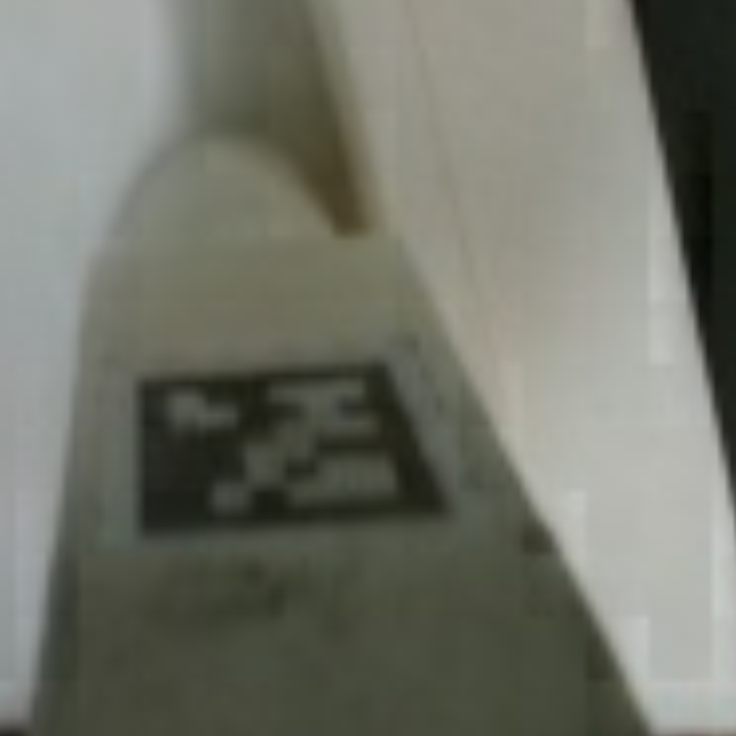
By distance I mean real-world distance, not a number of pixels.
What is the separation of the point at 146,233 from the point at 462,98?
39 mm

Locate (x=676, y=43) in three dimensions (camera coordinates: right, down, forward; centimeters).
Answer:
(3.8, -2.3, 15.9)

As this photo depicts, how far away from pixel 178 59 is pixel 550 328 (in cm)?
4.7

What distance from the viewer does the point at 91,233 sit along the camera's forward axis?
0.145 m

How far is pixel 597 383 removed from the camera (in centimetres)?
13.2

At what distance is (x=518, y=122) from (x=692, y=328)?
0.023 metres

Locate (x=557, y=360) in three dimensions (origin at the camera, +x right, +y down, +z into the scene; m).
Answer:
(0.019, -0.001, 0.131)

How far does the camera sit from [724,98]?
16.2 cm

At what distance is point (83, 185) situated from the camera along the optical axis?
14.4 centimetres

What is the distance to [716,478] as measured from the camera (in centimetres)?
13.7

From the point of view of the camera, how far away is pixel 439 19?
122 mm

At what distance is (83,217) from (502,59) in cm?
5.2

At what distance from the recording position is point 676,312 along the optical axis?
0.434 feet

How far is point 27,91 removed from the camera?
0.141 meters

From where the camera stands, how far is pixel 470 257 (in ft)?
0.417

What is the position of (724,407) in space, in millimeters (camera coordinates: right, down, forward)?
(45, 3, 169)
